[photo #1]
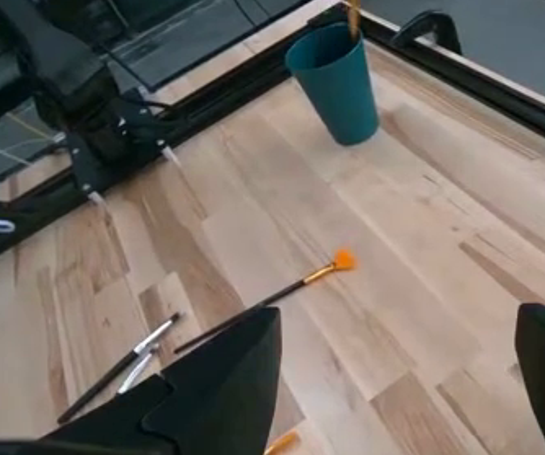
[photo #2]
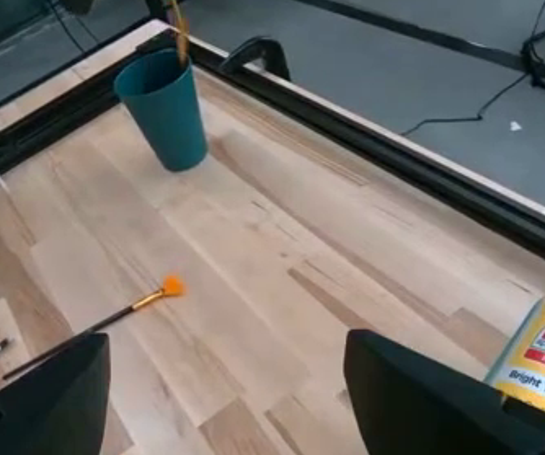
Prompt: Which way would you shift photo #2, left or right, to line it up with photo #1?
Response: right

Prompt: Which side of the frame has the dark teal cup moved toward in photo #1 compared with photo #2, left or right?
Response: right

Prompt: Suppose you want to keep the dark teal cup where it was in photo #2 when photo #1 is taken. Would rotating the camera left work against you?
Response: yes

